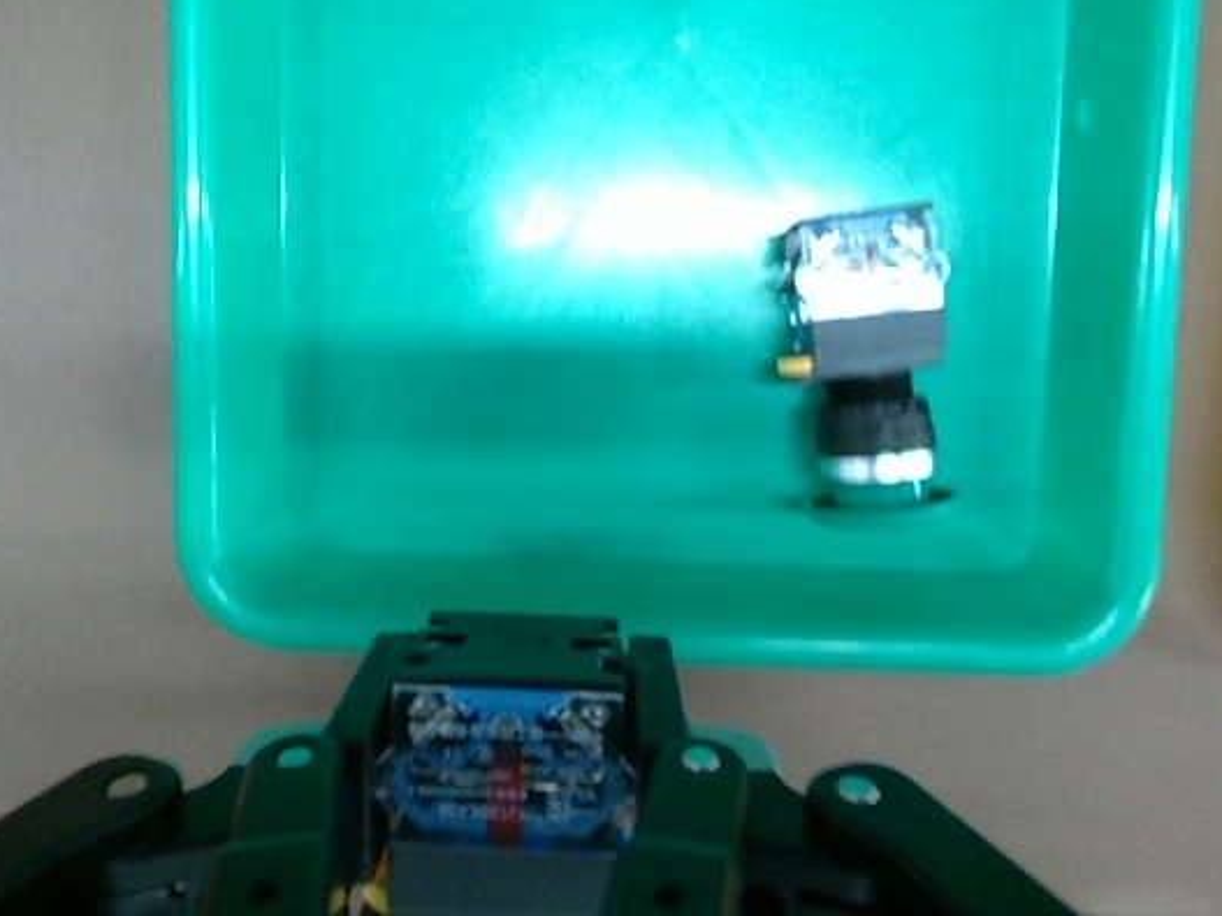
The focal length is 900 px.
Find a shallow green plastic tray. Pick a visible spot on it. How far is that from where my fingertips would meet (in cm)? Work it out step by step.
Where the fingertips would meet: pixel (526, 690), depth ≈ 16.4 cm
Shallow green plastic tray: pixel (520, 63), depth ≈ 24.2 cm
Ahead = object depth - fingertip depth = 24.2 - 16.4 = 7.8 cm
Right of the fingertips ≈ -0.7 cm
Down from the fingertips ≈ -14.1 cm
Total distance = √(ahead² + right² + down²) = √(7.8² + (-0.7)² + (-14.1)²) = 16.1 cm
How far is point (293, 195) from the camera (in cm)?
24.7
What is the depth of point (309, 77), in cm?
24.4
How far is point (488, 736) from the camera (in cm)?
12.3
